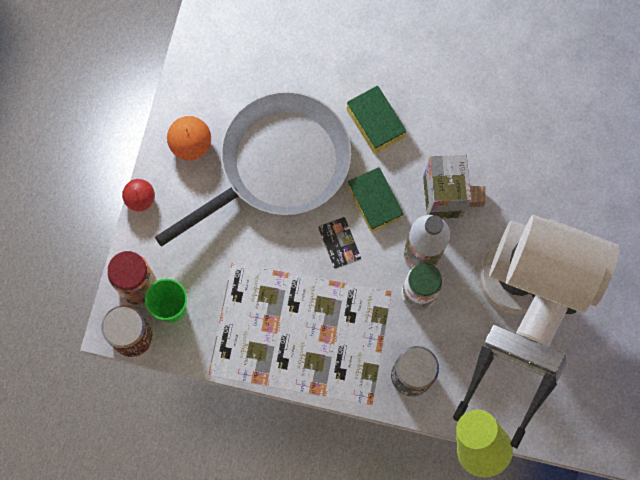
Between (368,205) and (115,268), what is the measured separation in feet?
1.550

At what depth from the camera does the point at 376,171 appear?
2.036 metres

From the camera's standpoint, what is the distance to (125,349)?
188.4 centimetres

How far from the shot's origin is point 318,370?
6.463 ft

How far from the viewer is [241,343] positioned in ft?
6.497

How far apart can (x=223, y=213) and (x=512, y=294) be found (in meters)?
0.547

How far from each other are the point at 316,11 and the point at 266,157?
0.315 meters

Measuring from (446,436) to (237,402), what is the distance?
2.931 feet

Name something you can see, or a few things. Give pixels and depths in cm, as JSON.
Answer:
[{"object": "pan", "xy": [278, 158], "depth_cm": 206.6}]

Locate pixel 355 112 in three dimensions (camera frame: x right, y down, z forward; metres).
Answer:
(0.066, -0.237, 2.053)

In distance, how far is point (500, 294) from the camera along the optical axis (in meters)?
1.974

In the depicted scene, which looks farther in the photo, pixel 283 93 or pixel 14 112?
pixel 14 112

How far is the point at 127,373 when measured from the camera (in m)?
2.741

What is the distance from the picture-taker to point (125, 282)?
1873 mm

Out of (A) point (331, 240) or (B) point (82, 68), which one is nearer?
(A) point (331, 240)

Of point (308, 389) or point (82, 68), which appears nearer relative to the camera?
point (308, 389)

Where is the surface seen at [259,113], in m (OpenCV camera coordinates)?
(-0.114, -0.238, 2.074)

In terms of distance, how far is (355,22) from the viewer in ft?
7.028
